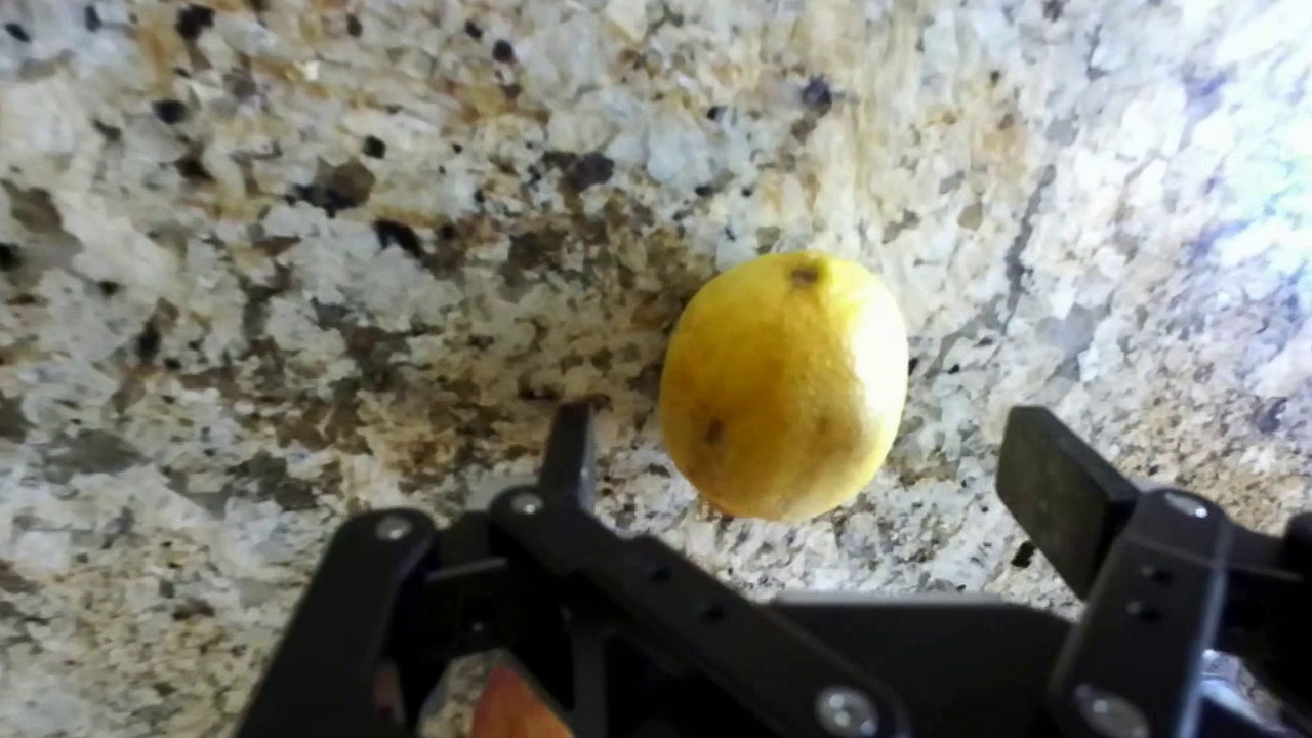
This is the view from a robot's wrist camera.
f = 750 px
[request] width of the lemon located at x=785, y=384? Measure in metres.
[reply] From the image, the width of the lemon located at x=785, y=384 is estimated at 0.057 metres.
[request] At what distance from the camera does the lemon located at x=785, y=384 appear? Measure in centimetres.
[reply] The depth of the lemon located at x=785, y=384 is 16.2 centimetres.
